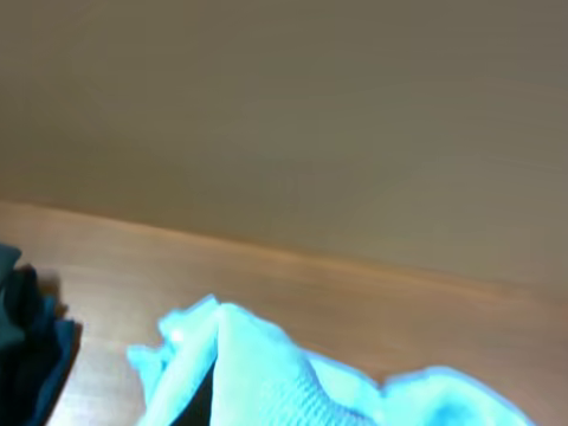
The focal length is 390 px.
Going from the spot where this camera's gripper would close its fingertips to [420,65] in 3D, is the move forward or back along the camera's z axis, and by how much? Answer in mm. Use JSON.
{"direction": "forward", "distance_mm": 236}

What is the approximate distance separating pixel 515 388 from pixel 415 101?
1.325ft

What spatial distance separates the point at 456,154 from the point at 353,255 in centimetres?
23.6

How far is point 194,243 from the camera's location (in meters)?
0.591

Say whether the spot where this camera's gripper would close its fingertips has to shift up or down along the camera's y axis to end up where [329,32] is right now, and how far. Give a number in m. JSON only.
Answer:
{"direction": "up", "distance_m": 0.182}

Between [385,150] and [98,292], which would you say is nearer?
[385,150]

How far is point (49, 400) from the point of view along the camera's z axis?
17.03 inches

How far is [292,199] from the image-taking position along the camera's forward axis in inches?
19.80

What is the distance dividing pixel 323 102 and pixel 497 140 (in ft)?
0.569

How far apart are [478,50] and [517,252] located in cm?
32.5

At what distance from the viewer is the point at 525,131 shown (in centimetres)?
37.2

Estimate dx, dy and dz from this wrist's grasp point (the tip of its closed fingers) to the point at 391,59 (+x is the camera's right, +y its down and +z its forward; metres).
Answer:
(0.097, -0.164, 0.235)

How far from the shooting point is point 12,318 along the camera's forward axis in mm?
416

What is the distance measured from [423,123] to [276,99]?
0.144m

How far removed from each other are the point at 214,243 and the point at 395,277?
28.1cm

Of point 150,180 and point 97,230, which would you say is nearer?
point 150,180

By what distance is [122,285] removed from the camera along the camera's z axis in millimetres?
538

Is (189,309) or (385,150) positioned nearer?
(385,150)

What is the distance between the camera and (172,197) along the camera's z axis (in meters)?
0.533

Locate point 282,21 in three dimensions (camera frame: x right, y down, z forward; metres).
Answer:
(-0.002, -0.157, 0.314)

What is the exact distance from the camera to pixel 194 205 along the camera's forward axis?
0.542 m

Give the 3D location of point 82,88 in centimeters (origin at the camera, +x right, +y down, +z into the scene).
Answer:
(-21.6, -13.3, 39.5)

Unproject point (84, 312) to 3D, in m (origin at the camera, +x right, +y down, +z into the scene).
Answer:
(-0.274, 0.138, 0.509)

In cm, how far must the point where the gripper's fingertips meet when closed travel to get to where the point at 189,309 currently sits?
46.2

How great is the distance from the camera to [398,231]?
0.528 metres

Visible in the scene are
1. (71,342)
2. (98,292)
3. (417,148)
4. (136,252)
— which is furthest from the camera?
(136,252)

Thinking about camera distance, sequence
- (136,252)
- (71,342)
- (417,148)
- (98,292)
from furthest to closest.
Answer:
(136,252)
(98,292)
(71,342)
(417,148)
